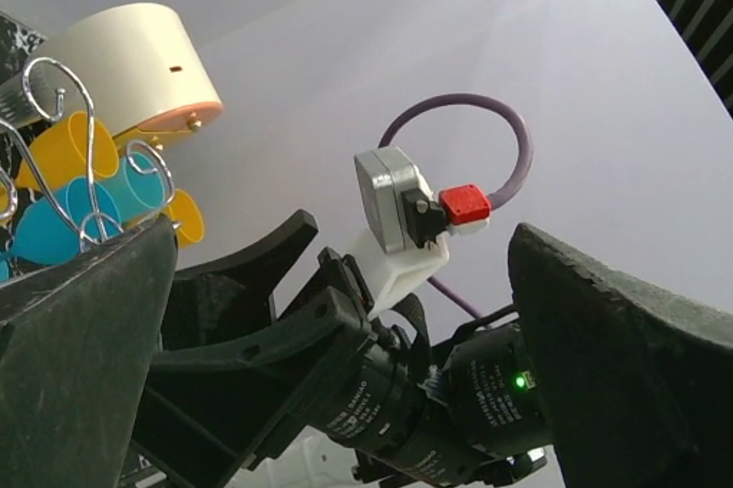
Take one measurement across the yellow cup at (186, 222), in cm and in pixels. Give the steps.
Real span ~ 7.7 cm
Opposite edges: (175, 192), (194, 241)
Span in the image = sqrt((194 - 175)**2 + (241 - 192)**2) = 53 px
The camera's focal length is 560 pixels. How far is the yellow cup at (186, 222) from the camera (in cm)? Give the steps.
Depth = focal length * real span / span in the image = 560 * 7.7 / 53 = 81.4 cm
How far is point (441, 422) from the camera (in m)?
0.277
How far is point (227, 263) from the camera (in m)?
0.292
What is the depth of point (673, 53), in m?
0.865
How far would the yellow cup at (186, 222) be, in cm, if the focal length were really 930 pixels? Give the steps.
Depth = focal length * real span / span in the image = 930 * 7.7 / 53 = 135.1 cm
